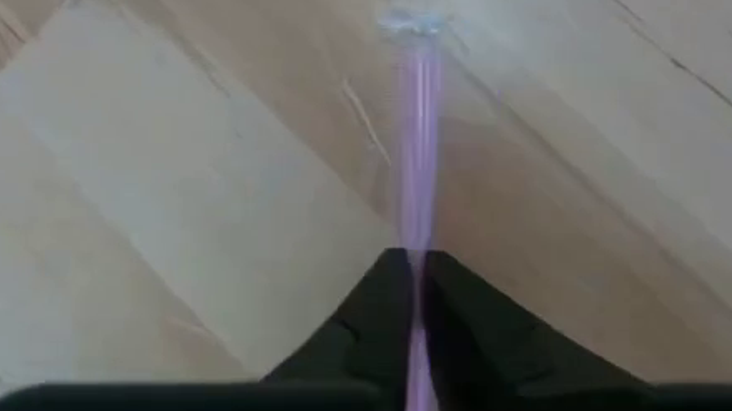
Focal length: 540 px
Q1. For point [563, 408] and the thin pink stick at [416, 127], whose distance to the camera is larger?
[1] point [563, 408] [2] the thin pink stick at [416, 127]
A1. [2] the thin pink stick at [416, 127]

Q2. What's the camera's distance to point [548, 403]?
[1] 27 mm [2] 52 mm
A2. [2] 52 mm

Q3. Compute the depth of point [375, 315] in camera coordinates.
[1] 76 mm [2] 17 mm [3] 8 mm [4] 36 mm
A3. [1] 76 mm

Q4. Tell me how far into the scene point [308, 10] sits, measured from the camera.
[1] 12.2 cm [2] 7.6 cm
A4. [1] 12.2 cm

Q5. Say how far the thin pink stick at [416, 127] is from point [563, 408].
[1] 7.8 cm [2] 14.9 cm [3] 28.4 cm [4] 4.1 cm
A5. [1] 7.8 cm

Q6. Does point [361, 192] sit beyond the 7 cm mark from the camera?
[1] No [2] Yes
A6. [2] Yes

